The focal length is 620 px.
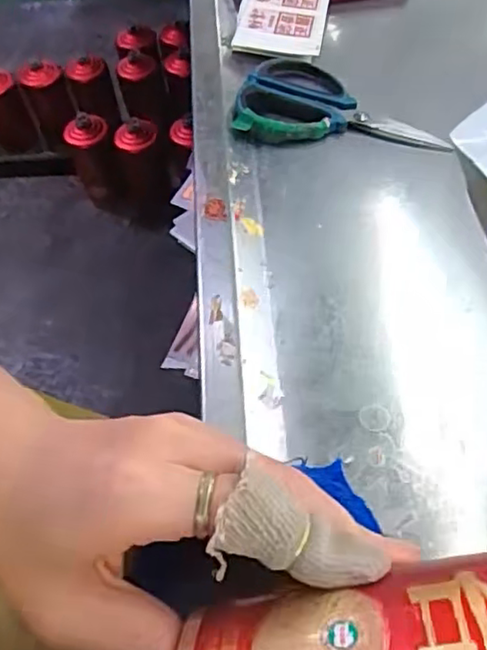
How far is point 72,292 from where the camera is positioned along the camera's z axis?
3.732 feet

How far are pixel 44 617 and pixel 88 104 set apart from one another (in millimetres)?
1180

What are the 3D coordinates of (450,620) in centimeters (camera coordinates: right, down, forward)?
(5.9, 8.2, 18.0)

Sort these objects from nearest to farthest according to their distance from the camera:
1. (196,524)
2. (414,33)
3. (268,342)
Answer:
(196,524) → (268,342) → (414,33)

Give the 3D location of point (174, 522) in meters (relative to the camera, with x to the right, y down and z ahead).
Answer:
(-0.022, 0.062, 0.206)

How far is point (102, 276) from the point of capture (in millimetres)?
1125

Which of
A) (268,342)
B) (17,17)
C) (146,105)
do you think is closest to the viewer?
(268,342)

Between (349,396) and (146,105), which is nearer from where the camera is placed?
(349,396)

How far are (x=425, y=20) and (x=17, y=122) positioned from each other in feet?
2.80

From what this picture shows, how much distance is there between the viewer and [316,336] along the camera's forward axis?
36.6cm

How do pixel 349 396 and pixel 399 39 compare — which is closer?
pixel 349 396

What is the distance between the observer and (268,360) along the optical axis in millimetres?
360

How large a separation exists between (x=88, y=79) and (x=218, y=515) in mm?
1200

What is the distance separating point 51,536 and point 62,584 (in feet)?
0.06

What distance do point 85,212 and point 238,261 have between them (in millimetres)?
886

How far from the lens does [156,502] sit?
205 millimetres

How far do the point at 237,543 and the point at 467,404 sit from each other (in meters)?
0.19

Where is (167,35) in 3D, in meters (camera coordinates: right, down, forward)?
(-0.159, -0.607, 1.244)

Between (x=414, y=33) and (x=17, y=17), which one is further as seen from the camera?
(x=17, y=17)

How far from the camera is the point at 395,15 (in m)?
0.96

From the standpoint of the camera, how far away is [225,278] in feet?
1.27

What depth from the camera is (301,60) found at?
0.50 m

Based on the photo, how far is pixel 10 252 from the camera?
1.21 metres
